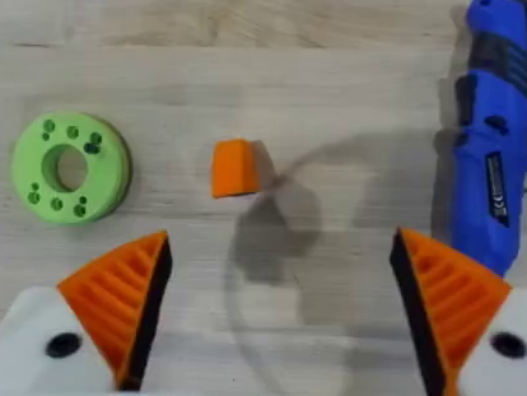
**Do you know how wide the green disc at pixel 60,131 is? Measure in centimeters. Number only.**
9

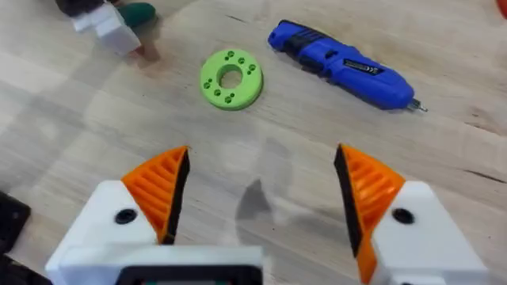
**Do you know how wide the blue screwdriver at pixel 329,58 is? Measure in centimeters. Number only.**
5

